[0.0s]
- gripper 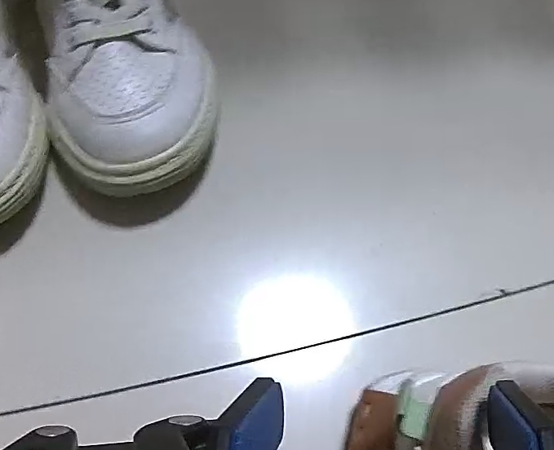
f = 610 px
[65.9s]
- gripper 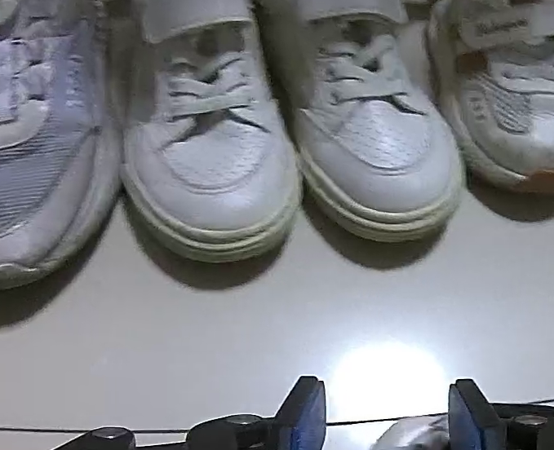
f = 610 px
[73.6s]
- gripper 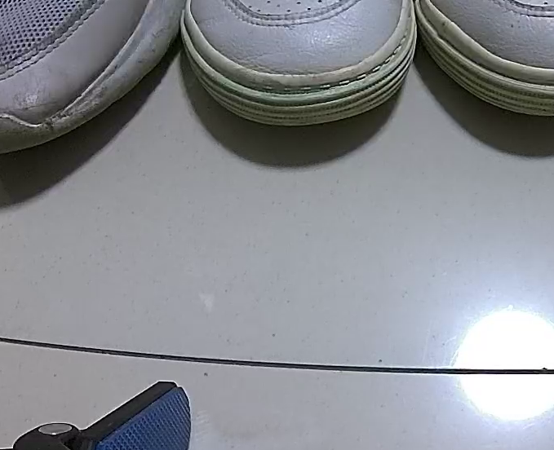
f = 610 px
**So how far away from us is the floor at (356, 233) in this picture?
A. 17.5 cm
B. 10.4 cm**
A

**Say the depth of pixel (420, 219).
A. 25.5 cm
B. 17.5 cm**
B

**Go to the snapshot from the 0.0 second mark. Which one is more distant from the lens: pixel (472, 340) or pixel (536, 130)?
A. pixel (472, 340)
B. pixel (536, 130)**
B

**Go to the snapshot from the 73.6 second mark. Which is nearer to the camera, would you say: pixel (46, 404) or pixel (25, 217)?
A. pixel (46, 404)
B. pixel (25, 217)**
A

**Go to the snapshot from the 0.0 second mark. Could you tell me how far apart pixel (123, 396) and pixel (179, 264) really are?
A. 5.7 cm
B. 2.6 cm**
A

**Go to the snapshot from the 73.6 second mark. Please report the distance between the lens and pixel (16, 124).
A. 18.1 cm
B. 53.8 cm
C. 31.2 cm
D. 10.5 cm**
A

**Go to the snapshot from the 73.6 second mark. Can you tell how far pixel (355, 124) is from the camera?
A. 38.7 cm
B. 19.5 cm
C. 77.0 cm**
B

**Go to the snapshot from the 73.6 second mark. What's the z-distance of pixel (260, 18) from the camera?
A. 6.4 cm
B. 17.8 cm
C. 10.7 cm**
B

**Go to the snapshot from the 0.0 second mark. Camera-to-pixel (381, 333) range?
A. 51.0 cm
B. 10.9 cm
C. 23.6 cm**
C

